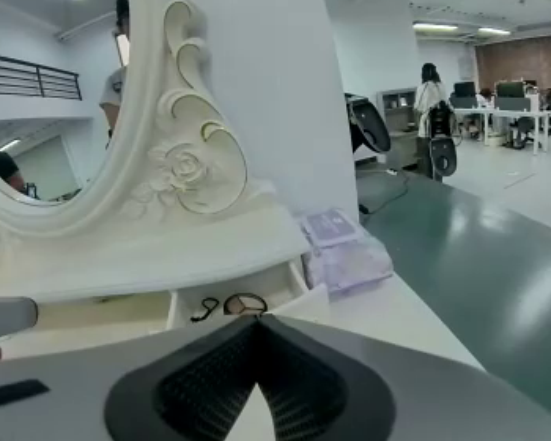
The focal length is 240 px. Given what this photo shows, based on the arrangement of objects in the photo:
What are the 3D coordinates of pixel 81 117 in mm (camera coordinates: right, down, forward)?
(-4119, -2129, 3832)

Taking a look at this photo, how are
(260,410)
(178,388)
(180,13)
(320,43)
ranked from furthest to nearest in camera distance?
(320,43), (180,13), (260,410), (178,388)

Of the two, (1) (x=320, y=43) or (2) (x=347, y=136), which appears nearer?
(1) (x=320, y=43)

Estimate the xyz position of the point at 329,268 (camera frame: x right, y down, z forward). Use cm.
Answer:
(6.4, 5.7, 27.6)

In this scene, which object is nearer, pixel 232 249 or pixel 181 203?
pixel 232 249

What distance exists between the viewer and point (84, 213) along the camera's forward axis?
12.00 inches

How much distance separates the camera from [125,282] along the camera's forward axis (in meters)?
0.25

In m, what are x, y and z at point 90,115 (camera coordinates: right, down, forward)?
(-3.878, -2.146, 3.869)

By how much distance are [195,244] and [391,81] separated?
3.75 meters

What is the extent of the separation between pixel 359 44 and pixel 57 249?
372.8 centimetres

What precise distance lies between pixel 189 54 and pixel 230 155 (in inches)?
5.86

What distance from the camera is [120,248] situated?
1.129 ft

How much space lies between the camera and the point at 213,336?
0.287 ft

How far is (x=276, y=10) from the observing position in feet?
0.92

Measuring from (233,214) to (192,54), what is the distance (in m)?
0.23

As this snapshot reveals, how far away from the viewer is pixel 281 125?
0.35 m

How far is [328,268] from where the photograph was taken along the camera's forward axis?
27.6cm

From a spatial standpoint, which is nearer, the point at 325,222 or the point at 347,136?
the point at 325,222

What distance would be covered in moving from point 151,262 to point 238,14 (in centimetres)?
37.0

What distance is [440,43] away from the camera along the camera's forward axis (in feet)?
9.98

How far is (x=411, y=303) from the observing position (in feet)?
0.85

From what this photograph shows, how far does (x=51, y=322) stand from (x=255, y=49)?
587 mm

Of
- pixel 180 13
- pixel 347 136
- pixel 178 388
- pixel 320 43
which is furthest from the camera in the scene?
pixel 347 136
